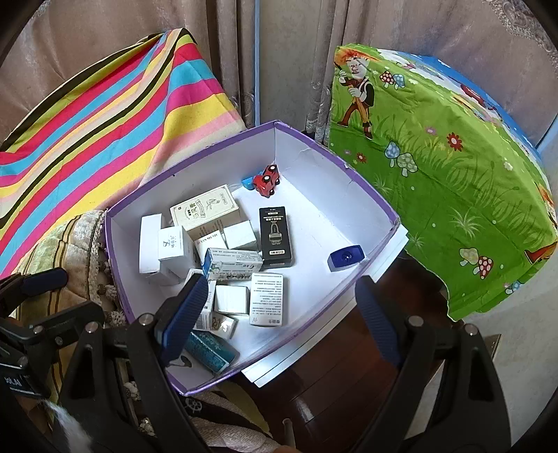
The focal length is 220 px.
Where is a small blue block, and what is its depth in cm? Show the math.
Location: (346, 258)
Opposite edges: (327, 264), (363, 251)
Size in the image = √((363 − 327)² + (264 − 251)²) = 38 px
Physical size ≈ 5.6 cm
Distance = focal length × physical size ÷ size in the image = 220 × 5.6 ÷ 38 = 32.4 cm
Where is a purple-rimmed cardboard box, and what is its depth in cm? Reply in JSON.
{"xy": [369, 190], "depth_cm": 25.7}
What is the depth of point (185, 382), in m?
0.144
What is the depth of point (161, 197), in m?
0.275
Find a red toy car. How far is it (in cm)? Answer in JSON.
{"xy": [266, 180], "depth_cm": 34.8}
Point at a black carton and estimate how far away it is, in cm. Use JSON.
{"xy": [275, 237], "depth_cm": 29.1}
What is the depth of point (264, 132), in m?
0.318
